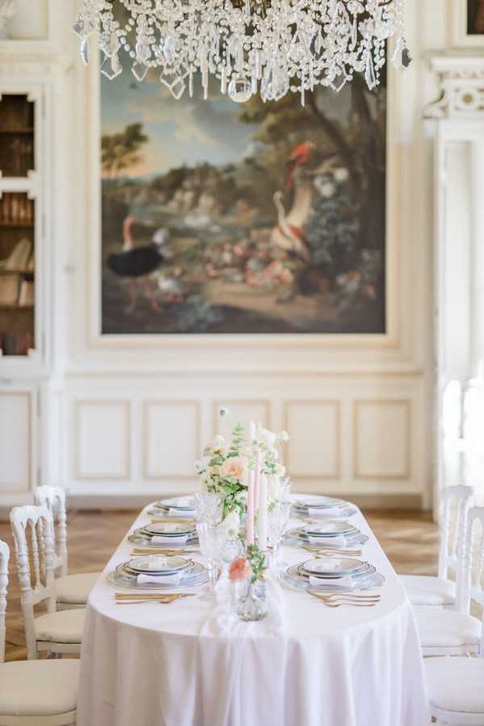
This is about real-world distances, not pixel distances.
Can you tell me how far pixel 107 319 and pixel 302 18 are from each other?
146 inches

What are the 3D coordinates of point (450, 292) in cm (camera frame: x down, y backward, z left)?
(-54, -684, -160)

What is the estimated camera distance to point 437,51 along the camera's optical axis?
272 inches

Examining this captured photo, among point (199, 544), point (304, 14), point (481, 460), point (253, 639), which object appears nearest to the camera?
point (253, 639)

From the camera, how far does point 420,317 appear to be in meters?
7.02

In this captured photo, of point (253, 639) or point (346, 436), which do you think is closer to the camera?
point (253, 639)

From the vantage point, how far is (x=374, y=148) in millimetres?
6941

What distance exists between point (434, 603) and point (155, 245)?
4284mm

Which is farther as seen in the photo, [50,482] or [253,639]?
[50,482]

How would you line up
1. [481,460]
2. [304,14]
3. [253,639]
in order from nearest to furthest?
[253,639] < [304,14] < [481,460]

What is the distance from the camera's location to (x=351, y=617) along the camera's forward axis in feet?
7.34

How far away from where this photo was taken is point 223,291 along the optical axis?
7020mm

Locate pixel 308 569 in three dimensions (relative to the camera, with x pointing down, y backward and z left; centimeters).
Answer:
(60, -259, -19)

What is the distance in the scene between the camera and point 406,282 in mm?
7020

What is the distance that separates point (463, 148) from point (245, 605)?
5.32m

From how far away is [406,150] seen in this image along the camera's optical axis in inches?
275

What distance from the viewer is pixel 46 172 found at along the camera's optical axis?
6.60 metres

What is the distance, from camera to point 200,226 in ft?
22.9

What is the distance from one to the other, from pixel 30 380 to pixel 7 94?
6.98 ft

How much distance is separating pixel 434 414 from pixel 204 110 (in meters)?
2.96

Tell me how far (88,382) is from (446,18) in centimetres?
396

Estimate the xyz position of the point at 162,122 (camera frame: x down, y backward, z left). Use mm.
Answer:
(-1869, -6938, 617)

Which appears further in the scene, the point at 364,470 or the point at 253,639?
the point at 364,470
